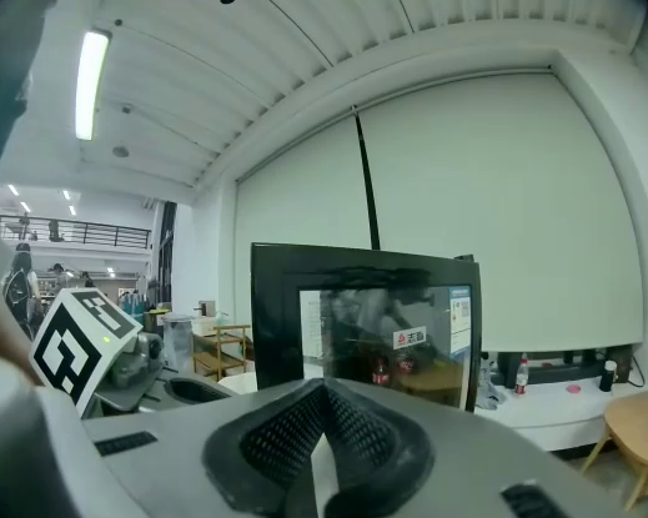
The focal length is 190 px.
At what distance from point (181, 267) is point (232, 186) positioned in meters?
1.71

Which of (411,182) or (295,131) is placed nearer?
(411,182)

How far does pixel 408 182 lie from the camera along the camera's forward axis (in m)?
1.17

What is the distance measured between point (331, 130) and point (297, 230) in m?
0.96

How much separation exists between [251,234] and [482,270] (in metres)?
2.04

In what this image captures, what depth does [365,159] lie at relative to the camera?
136.1 cm

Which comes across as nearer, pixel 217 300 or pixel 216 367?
pixel 216 367

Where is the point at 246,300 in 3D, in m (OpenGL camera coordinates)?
(-0.840, -0.432, -1.930)

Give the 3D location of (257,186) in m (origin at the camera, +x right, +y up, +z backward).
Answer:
(-0.742, 0.829, -2.055)

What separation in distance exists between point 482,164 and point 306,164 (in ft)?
4.51

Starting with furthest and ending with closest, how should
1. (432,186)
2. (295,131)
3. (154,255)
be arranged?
1. (154,255)
2. (295,131)
3. (432,186)

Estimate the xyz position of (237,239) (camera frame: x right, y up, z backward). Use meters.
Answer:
(-1.019, 0.252, -2.155)

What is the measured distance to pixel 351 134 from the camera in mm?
1452

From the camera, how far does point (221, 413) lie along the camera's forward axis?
0.186 feet

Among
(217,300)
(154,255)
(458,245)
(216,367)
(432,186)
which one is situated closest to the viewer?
(458,245)

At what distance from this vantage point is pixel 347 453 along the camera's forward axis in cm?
6.5

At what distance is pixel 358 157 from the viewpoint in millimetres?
1385

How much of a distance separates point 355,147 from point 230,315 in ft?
6.87

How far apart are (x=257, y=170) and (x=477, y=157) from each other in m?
2.11

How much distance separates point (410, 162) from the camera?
117.5 cm

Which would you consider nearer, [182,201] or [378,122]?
[378,122]

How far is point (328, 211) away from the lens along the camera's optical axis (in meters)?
1.47

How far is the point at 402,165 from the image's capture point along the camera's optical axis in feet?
3.95
